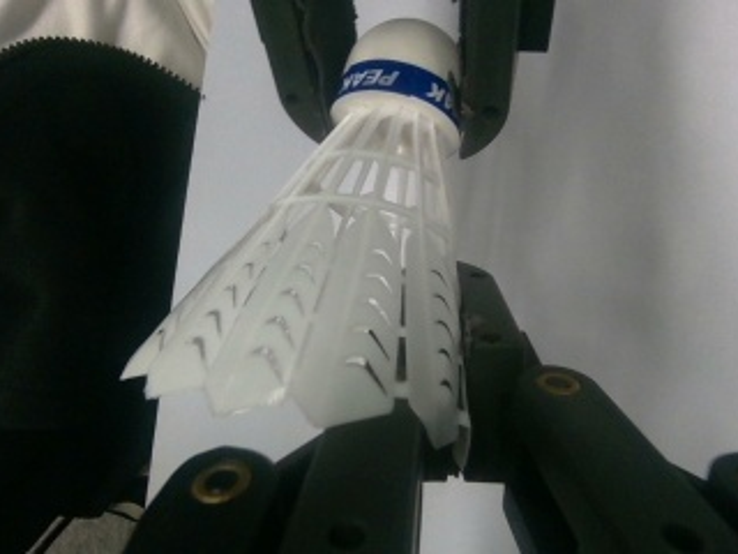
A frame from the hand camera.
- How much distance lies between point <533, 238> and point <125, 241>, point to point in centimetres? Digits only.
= 17
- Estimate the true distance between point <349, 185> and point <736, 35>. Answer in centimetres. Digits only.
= 20
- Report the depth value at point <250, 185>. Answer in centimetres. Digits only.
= 21
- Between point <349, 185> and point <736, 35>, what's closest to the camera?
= point <349, 185>
